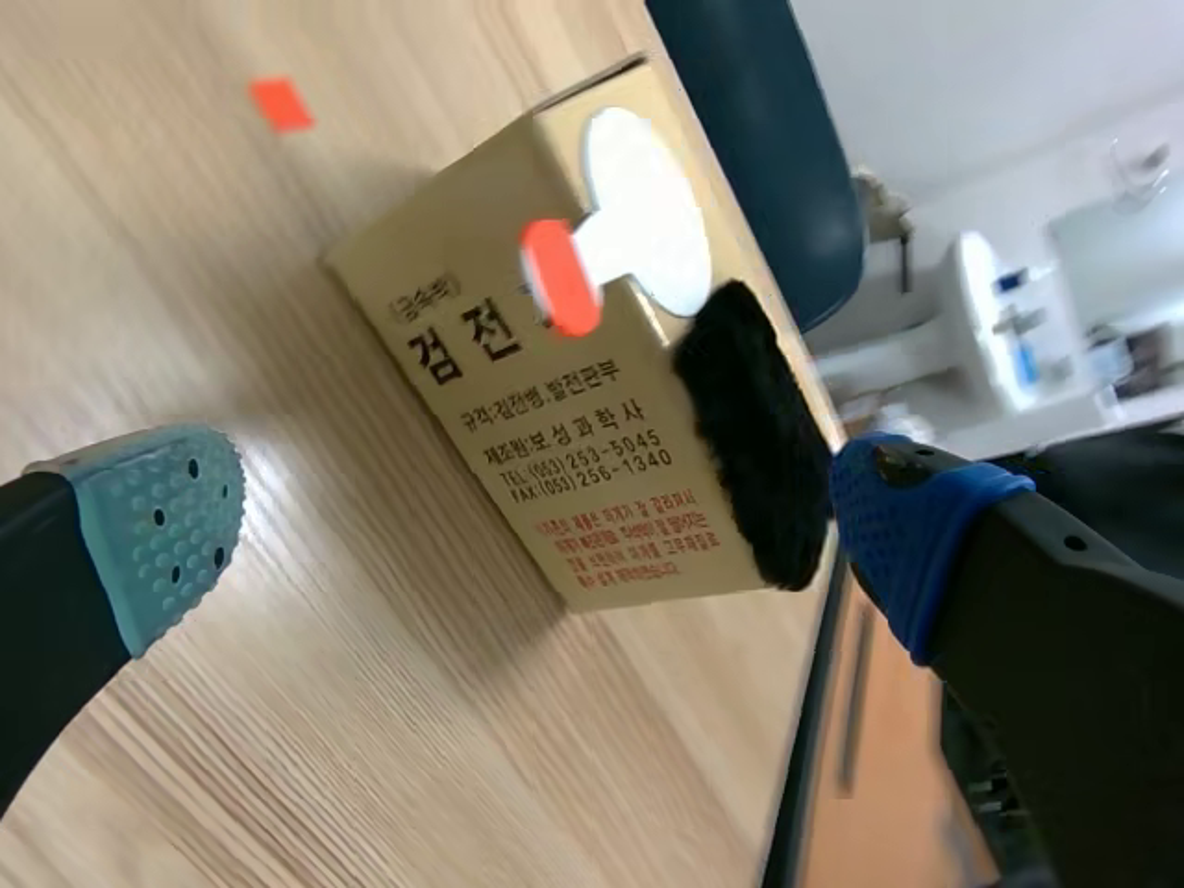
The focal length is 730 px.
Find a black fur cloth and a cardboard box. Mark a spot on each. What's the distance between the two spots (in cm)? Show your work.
Black fur cloth: at (770, 452), depth ≈ 23.6 cm
Cardboard box: at (574, 430), depth ≈ 25.3 cm
Offset in the image plane ≈ 6.5 cm
Depth offset = 25.3 - 23.6 = 1.7 cm
Straight-line distance = √(offset in the image plane² + depth offset²) = √(6.5² + 1.7²) = 6.7 cm
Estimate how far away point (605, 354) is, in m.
0.230
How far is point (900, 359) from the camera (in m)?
2.372
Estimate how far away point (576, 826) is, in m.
0.289
